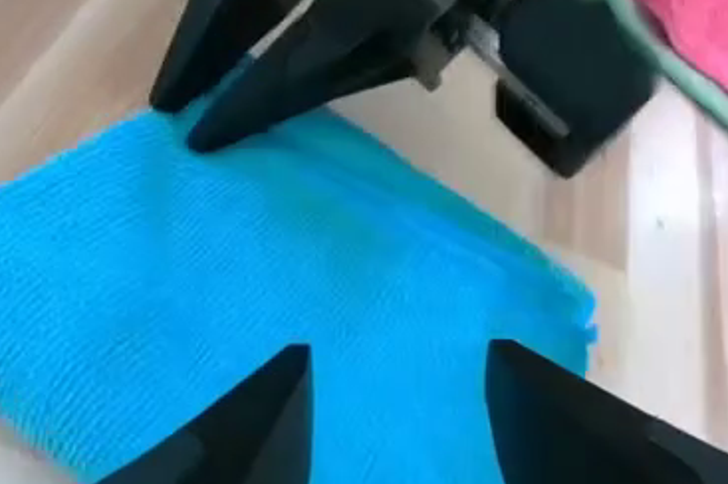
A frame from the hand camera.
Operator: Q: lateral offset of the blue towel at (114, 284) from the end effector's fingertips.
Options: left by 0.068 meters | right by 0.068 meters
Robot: left by 0.068 meters
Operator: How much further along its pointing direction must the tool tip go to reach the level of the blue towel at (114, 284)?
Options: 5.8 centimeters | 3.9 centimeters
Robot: 5.8 centimeters
